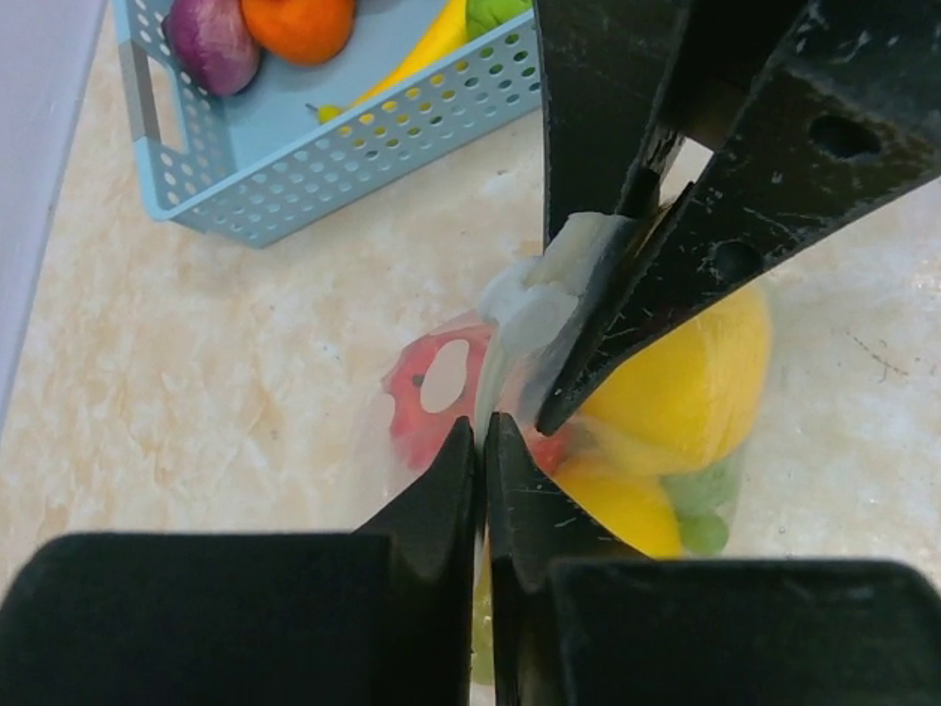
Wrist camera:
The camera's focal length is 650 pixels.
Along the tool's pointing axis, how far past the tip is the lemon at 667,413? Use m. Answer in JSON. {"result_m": 0.041}
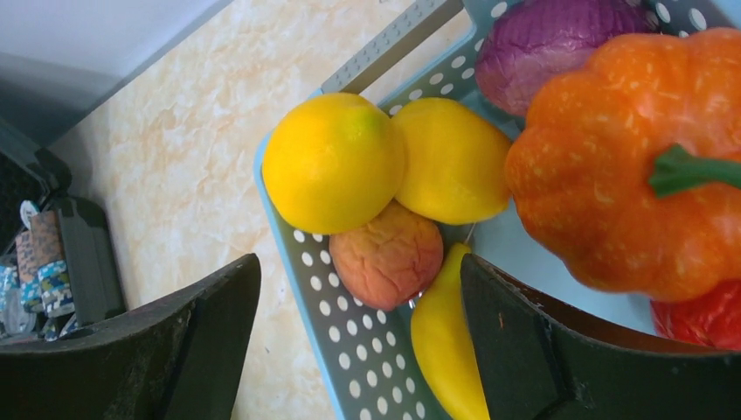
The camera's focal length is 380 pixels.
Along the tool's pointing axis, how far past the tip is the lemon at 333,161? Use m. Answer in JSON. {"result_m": 0.041}
